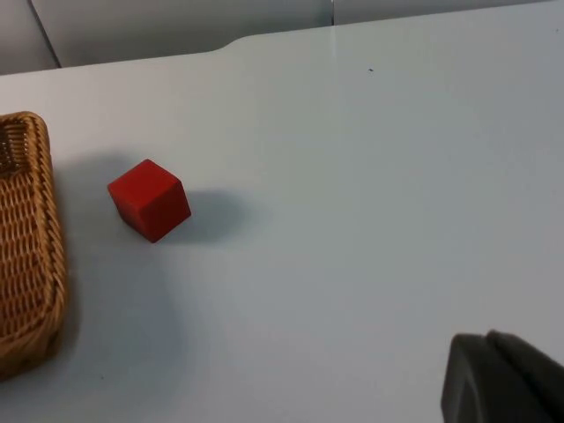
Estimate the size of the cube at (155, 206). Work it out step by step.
Physical size ≈ 7.0 cm
Opposite edges: (129, 169), (172, 230)
Size in the image = √((172 - 129)² + (230 - 169)²) = 75 px
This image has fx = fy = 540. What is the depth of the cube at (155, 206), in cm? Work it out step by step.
Depth = focal length · physical size / size in the image = 540 · 7.0 / 75 = 50.4 cm
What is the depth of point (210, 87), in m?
0.680
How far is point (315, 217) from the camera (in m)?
0.523
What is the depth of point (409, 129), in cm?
59.6
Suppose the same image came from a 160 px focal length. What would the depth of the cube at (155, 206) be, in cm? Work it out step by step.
Depth = focal length · physical size / size in the image = 160 · 7.0 / 75 = 14.9 cm
